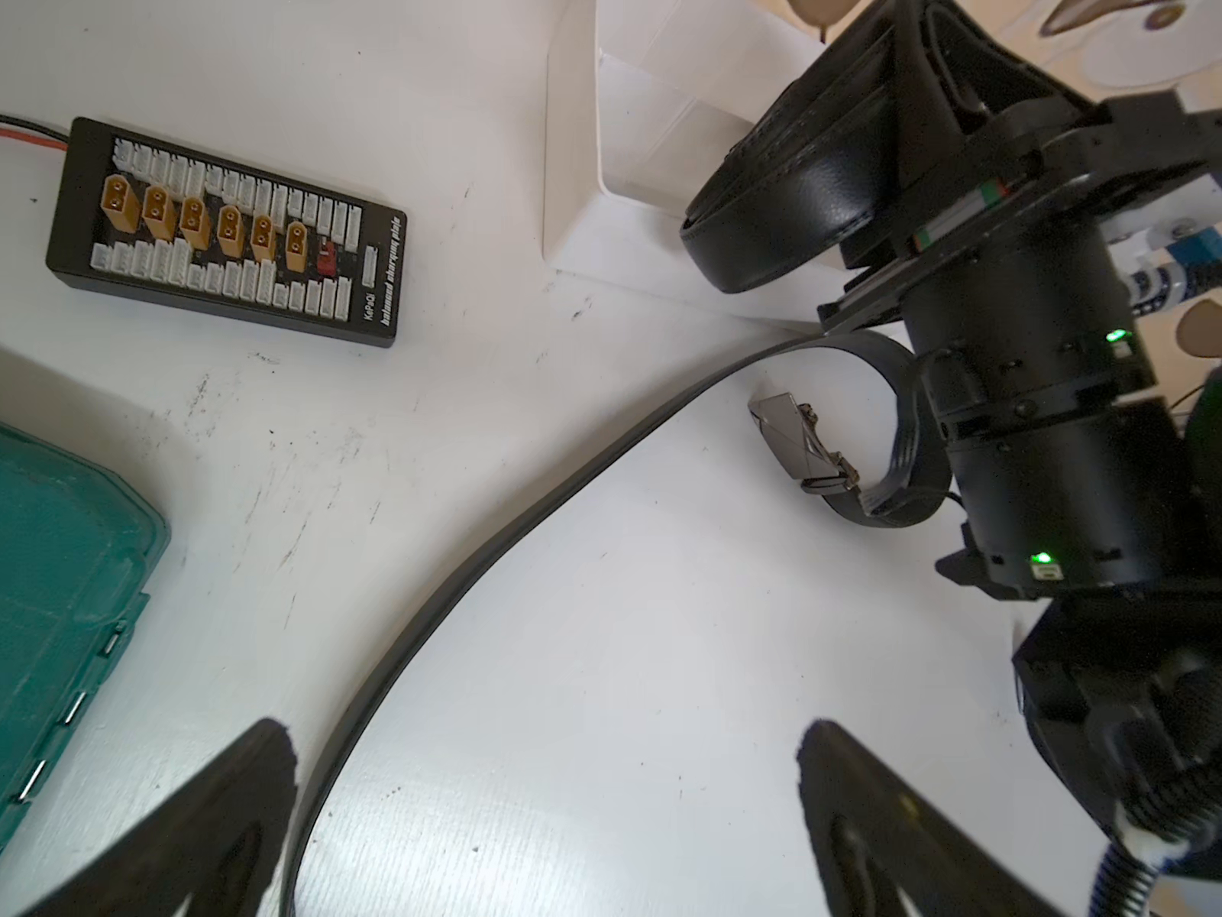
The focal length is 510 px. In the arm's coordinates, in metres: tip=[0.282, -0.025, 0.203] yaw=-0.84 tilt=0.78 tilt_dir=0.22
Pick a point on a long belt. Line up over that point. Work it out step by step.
Long belt: pixel (425, 616)
Where the gripper would land: (385, 627)
Offset right in the image ~ 0.017 m
Offset up in the image ~ 0.007 m
Image right, in the arm's axes = (cos(yaw), sin(yaw)) = (cos(-0.84), sin(-0.84)) = (0.667, -0.745)
Image up, in the arm's axes = (-sin(yaw), cos(yaw)) = (0.745, 0.667)
Move = offset right * image right + offset up * image up = 0.017 * (0.667, -0.745) + 0.007 * (0.745, 0.667) = (0.017, -0.008) m
Goal = tip + move = (0.282, -0.025) + (0.017, -0.008) = (0.299, -0.033) m
Distance to move = sqrt(0.017**2 + (-0.008)**2) = 0.019 m
Already lined up (within 0.02 m)? 0.019 < 0.02, so yes
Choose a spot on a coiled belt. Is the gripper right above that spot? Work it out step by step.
Coiled belt: pixel (789, 203)
Where the gripper would land: (385, 627)
Offset right in the image ~ 0.124 m
Offset up in the image ~ 0.164 m
Image right, in the arm's axes = (cos(yaw), sin(yaw)) = (cos(-0.84), sin(-0.84)) = (0.667, -0.745)
Image up, in the arm's axes = (-sin(yaw), cos(yaw)) = (0.745, 0.667)
Move = offset right * image right + offset up * image up = 0.124 * (0.667, -0.745) + 0.164 * (0.745, 0.667) = (0.205, 0.017) m
Goal = tip + move = (0.282, -0.025) + (0.205, 0.017) = (0.487, -0.008) m
Distance to move = sqrt(0.205**2 + 0.017**2) = 0.206 m
Lined up (within 0.02 m)? 0.206 >= 0.02, so no
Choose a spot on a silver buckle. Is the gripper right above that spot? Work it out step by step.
Silver buckle: pixel (800, 444)
Where the gripper would land: (385, 627)
Offset right in the image ~ 0.272 m
Offset up in the image ~ 0.108 m
Image right, in the arm's axes = (cos(yaw), sin(yaw)) = (cos(-0.84), sin(-0.84)) = (0.667, -0.745)
Image up, in the arm's axes = (-sin(yaw), cos(yaw)) = (0.745, 0.667)
Move = offset right * image right + offset up * image up = 0.272 * (0.667, -0.745) + 0.108 * (0.745, 0.667) = (0.262, -0.131) m
Goal = tip + move = (0.282, -0.025) + (0.262, -0.131) = (0.544, -0.156) m
Distance to move = sqrt(0.262**2 + (-0.131)**2) = 0.293 m
Lined up (within 0.02 m)? 0.293 >= 0.02, so no
